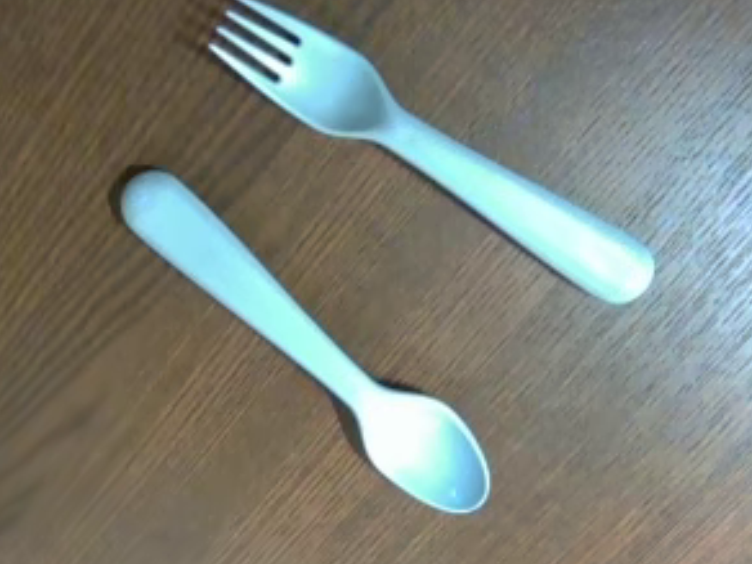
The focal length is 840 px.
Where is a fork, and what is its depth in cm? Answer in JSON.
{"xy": [294, 60], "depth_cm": 25.0}
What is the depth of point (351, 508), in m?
0.31
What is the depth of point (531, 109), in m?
0.26
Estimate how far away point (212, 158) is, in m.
0.26
